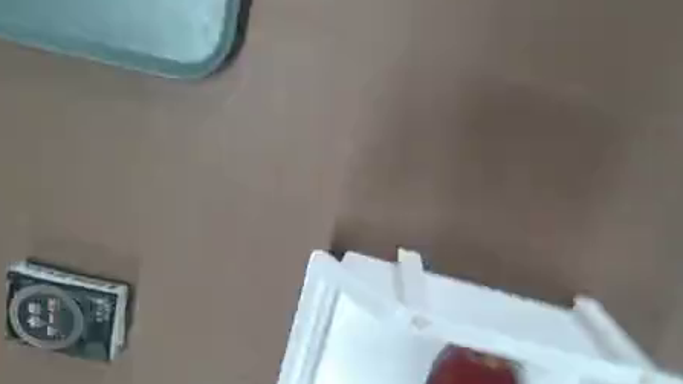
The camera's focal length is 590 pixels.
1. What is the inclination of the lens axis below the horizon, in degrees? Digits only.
77
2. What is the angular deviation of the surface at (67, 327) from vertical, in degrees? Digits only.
87
